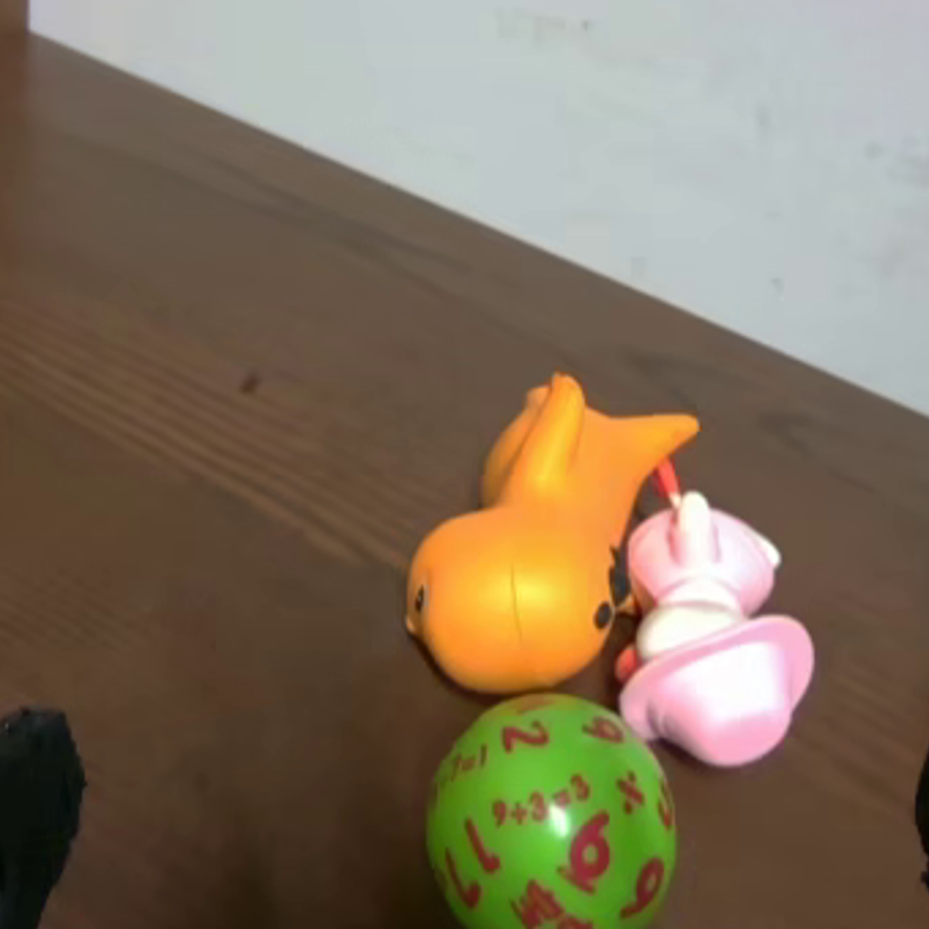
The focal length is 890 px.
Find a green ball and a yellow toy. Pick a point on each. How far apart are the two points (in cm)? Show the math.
Green ball: pixel (553, 842), depth: about 21.1 cm
Yellow toy: pixel (512, 607), depth: about 27.4 cm
Offset across the image: about 4.5 cm
Depth offset = 27.4 - 21.1 = 6.3 cm
Total distance = sqrt(offset across the image^2 + depth offset^2) = sqrt(4.5^2 + 6.3^2) = 7.7 cm
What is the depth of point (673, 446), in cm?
36.6
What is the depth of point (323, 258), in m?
0.52
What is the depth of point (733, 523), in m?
0.34
